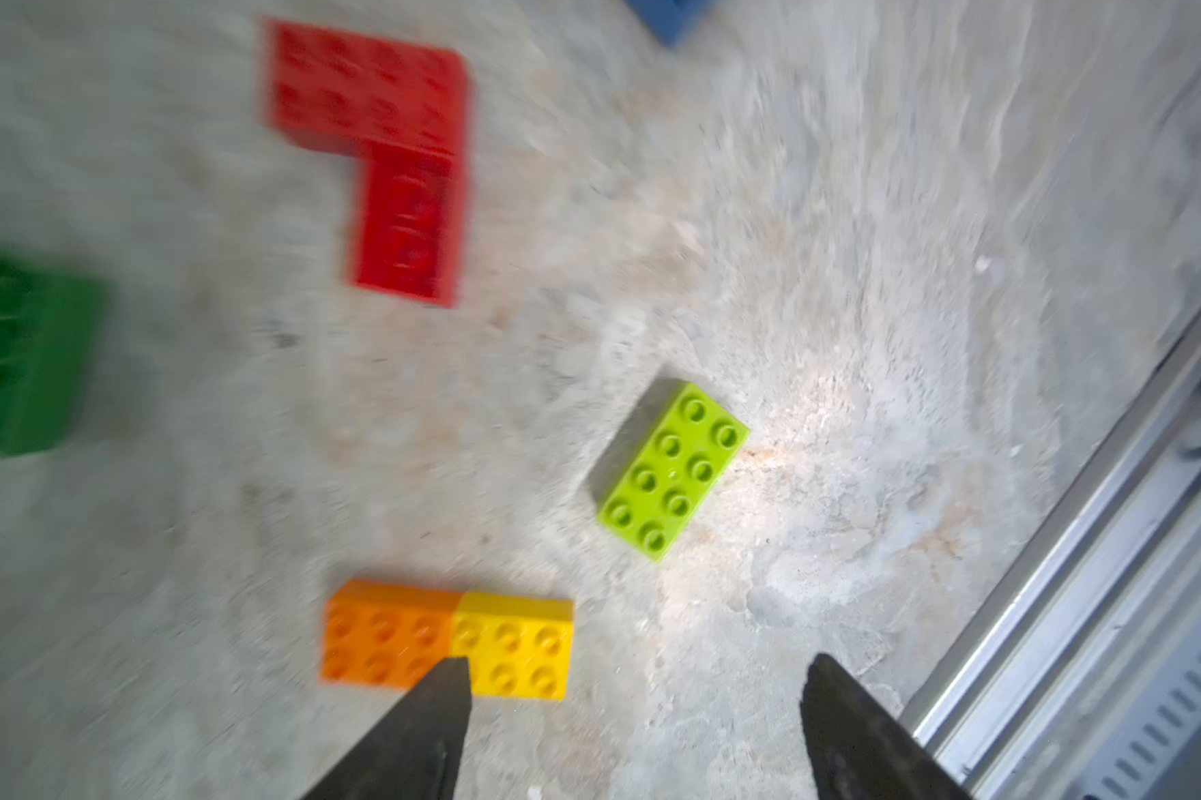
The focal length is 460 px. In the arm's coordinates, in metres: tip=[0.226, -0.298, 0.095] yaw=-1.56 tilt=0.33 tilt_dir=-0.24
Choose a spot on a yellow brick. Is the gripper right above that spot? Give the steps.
Yellow brick: pixel (512, 644)
Going straight down, the gripper lands at: (617, 504)
Gap right in the image ≈ -0.043 m
Gap up in the image ≈ -0.050 m
Image right, in the arm's axes = (cos(yaw), sin(yaw)) = (cos(-1.56), sin(-1.56)) = (0.011, -1.000)
Image up, in the arm's axes = (-sin(yaw), cos(yaw)) = (1.000, 0.011)
Move = gap right × image right + gap up × image up = -0.043 × (0.011, -1.000) + (-0.050) × (1.000, 0.011) = (-0.050, 0.042) m
Target = tip + move = (0.226, -0.298) + (-0.050, 0.042) = (0.176, -0.256) m
Distance to move = √((-0.050)² + 0.042²) = 0.065 m
Lined up (within 0.02 m)? 0.065 ≥ 0.02, so no
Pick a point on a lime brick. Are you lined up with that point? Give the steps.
Lime brick: pixel (669, 470)
Going straight down, the gripper lands at: (617, 504)
Gap right in the image ≈ 0.022 m
Gap up in the image ≈ 0.013 m
Image right, in the arm's axes = (cos(yaw), sin(yaw)) = (cos(-1.56), sin(-1.56)) = (0.011, -1.000)
Image up, in the arm's axes = (-sin(yaw), cos(yaw)) = (1.000, 0.011)
Move = gap right × image right + gap up × image up = 0.022 × (0.011, -1.000) + 0.013 × (1.000, 0.011) = (0.013, -0.022) m
Target = tip + move = (0.226, -0.298) + (0.013, -0.022) = (0.239, -0.320) m
Distance to move = √(0.013² + (-0.022)²) = 0.026 m
Lined up (within 0.02 m)? 0.026 ≥ 0.02, so no
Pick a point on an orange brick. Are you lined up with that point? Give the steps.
Orange brick: pixel (385, 635)
Going straight down, the gripper lands at: (617, 504)
Gap right in the image ≈ -0.089 m
Gap up in the image ≈ -0.041 m
Image right, in the arm's axes = (cos(yaw), sin(yaw)) = (cos(-1.56), sin(-1.56)) = (0.011, -1.000)
Image up, in the arm's axes = (-sin(yaw), cos(yaw)) = (1.000, 0.011)
Move = gap right × image right + gap up × image up = -0.089 × (0.011, -1.000) + (-0.041) × (1.000, 0.011) = (-0.042, 0.089) m
Target = tip + move = (0.226, -0.298) + (-0.042, 0.089) = (0.184, -0.209) m
Distance to move = √((-0.042)² + 0.089²) = 0.098 m
Lined up (within 0.02 m)? 0.098 ≥ 0.02, so no
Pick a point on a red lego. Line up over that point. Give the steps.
Red lego: pixel (397, 125)
Going straight down, the gripper lands at: (617, 504)
Gap right in the image ≈ -0.074 m
Gap up in the image ≈ 0.131 m
Image right, in the arm's axes = (cos(yaw), sin(yaw)) = (cos(-1.56), sin(-1.56)) = (0.011, -1.000)
Image up, in the arm's axes = (-sin(yaw), cos(yaw)) = (1.000, 0.011)
Move = gap right × image right + gap up × image up = -0.074 × (0.011, -1.000) + 0.131 × (1.000, 0.011) = (0.130, 0.075) m
Target = tip + move = (0.226, -0.298) + (0.130, 0.075) = (0.356, -0.223) m
Distance to move = √(0.130² + 0.075²) = 0.150 m
Lined up before moving (within 0.02 m)? 0.150 ≥ 0.02, so no
